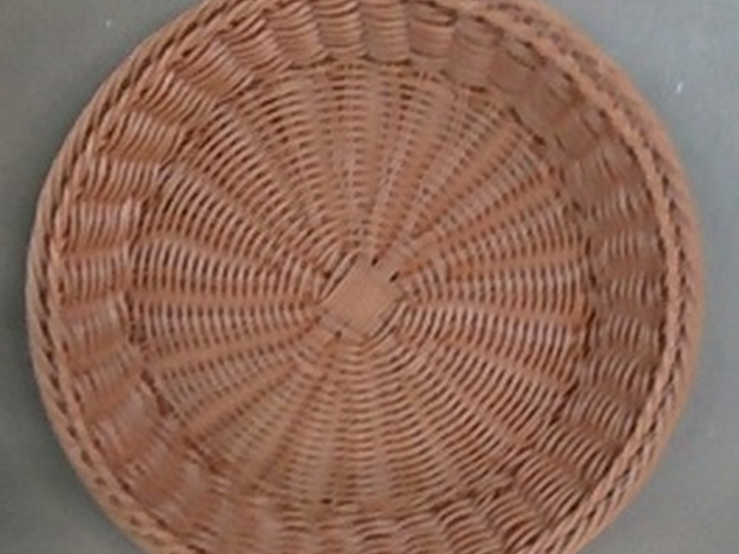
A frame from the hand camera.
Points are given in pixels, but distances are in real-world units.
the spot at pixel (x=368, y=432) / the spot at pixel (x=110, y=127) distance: 18.6cm
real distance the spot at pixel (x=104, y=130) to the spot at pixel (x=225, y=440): 15.8cm
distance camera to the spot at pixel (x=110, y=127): 47.2cm
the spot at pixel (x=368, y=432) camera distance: 52.4cm
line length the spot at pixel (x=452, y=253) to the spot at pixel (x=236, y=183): 10.6cm
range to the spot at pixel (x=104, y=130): 47.0cm
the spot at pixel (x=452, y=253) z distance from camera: 51.5cm
